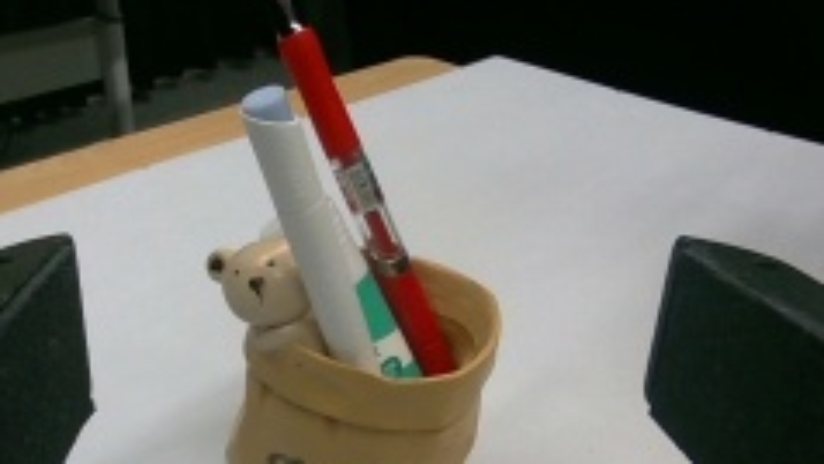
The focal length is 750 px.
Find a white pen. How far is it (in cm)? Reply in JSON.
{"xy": [361, 341], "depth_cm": 21.3}
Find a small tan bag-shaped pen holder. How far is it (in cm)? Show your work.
Location: (354, 441)
Endpoints: (246, 369), (475, 423)
Apparent span = √((475 - 246)² + (423 - 369)²) = 235 px
Physical span ≈ 7.1 cm
Distance = focal length × physical span / apparent span = 750 × 7.1 / 235 = 22.7 cm
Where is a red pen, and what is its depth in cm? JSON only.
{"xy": [302, 53], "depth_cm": 22.4}
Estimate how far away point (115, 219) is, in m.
0.434
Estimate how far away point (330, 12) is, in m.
1.575
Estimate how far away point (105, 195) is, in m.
0.458
